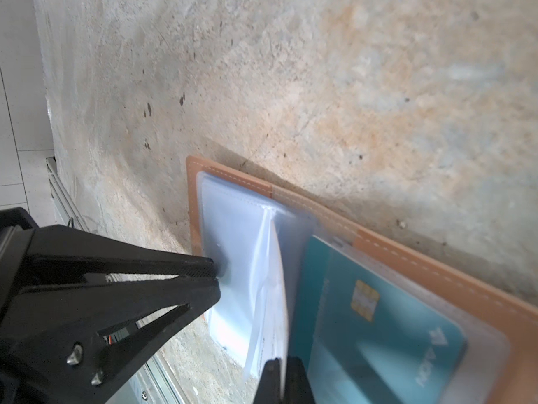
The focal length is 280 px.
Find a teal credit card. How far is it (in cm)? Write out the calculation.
Position in the image: (378, 348)
Endpoints: (293, 325), (440, 397)
Size in pixels = sqrt((440 - 293)^2 + (397 - 325)^2) = 164 px
Actual size ≈ 5.5 cm
Depth = focal length * actual size / size in pixels = 280 * 5.5 / 164 = 9.4 cm
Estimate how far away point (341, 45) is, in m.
0.094
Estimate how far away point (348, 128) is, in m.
0.098
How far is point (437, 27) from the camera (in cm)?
7.5
